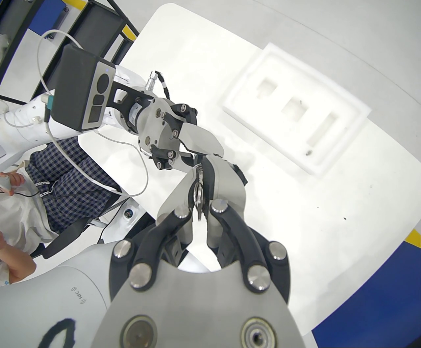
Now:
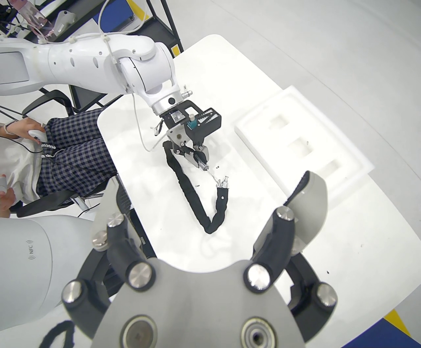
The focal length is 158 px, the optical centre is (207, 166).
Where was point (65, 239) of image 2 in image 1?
[103, 269]
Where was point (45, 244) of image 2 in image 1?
[88, 282]
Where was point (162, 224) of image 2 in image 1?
hidden
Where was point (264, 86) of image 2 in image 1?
[239, 50]
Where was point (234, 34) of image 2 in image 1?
out of view
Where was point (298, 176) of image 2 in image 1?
[299, 139]
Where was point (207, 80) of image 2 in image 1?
[175, 61]
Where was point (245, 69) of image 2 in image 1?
[213, 36]
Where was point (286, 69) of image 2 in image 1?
[252, 14]
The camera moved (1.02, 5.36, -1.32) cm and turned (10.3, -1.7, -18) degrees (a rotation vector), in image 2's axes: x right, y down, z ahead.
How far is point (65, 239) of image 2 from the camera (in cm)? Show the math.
In image 1: (103, 269)
Lens distortion: too large to triangulate
Depth ≈ 34.2 cm
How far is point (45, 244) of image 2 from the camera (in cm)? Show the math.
In image 1: (88, 282)
Lens distortion: too large to triangulate
Depth ≈ 29.6 cm
